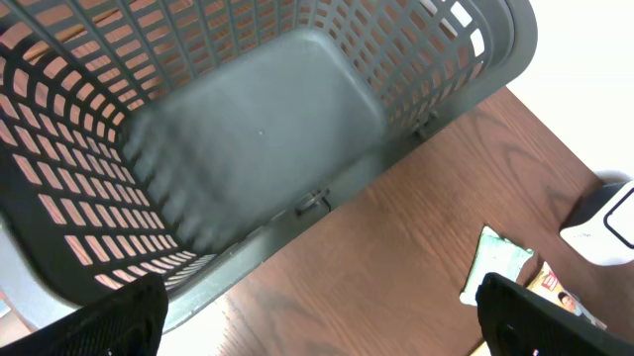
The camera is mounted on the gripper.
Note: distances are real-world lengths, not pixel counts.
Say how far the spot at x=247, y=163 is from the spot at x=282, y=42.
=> My estimate is 218 millimeters.
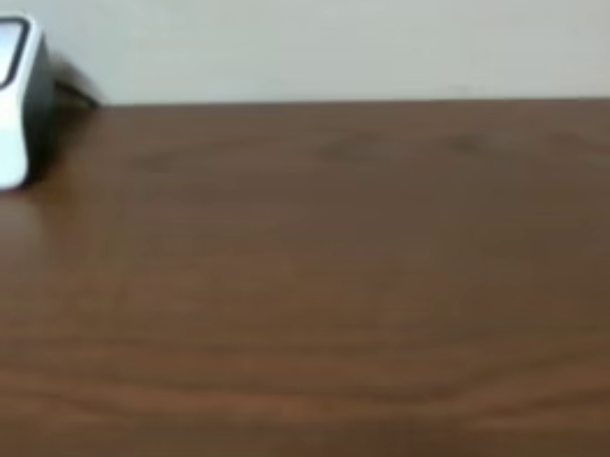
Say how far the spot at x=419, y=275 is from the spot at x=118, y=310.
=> My estimate is 160 millimeters.
